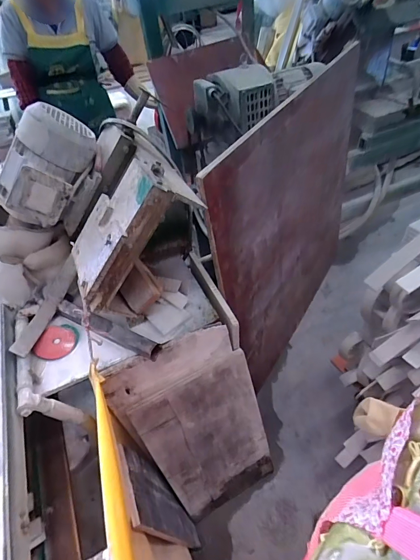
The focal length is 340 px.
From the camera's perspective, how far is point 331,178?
1387 mm

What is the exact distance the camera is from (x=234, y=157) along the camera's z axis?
75.1 cm

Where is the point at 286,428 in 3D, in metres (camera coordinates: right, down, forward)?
(0.286, 0.557, 1.295)

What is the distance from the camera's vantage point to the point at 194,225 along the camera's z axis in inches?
64.66

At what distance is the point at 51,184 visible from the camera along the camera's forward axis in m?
0.70

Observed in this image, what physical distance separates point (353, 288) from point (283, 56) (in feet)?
4.36

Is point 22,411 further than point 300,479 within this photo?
No

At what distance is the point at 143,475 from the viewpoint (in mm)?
798

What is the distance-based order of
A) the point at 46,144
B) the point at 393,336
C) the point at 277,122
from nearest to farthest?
the point at 46,144 < the point at 393,336 < the point at 277,122

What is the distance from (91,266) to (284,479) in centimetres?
96.1

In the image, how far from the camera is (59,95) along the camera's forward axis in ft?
5.42

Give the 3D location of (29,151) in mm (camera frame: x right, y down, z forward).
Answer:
(-368, -263, 701)

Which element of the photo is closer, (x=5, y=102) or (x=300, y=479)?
(x=300, y=479)

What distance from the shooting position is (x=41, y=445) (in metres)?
0.79

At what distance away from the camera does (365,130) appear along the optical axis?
1659 mm

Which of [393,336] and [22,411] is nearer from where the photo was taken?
[22,411]

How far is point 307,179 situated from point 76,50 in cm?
118.1

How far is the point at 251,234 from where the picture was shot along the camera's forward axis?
960 millimetres

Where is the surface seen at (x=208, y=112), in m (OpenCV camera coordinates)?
(-0.006, -0.514, 1.054)

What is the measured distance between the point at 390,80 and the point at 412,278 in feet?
4.78

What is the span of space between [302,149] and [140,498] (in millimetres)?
1041

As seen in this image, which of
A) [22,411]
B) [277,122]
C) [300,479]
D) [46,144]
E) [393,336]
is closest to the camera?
[22,411]

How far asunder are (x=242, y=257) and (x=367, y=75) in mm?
1256
